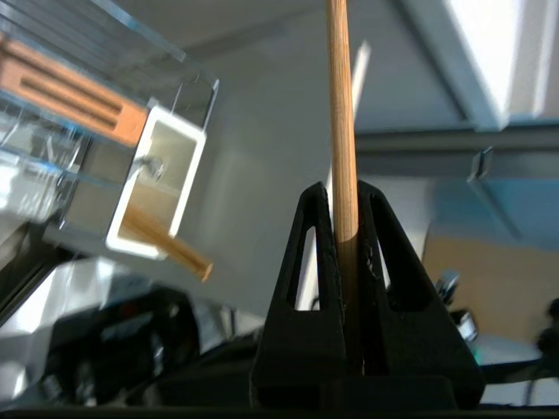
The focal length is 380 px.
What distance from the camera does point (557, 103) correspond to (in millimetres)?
542

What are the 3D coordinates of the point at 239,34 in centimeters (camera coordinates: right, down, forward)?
(-5.5, -24.0, 53.0)

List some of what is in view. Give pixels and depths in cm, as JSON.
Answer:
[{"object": "white plastic caddy", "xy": [156, 181], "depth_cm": 49.6}]

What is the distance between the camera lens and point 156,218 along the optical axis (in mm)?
491

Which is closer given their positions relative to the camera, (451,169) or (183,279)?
(183,279)

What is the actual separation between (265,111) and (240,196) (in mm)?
107

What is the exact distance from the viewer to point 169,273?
48.8 centimetres

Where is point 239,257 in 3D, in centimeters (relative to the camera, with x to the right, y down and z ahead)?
(-4.4, 5.3, 42.2)

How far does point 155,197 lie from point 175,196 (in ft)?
0.079

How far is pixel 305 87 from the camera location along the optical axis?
42.5 centimetres

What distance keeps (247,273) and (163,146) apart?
207mm

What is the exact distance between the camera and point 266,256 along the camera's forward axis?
0.392 m

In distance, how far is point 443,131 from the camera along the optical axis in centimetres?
67.4

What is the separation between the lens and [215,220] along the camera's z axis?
46.5cm

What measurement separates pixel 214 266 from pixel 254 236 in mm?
67

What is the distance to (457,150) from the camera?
2.142ft
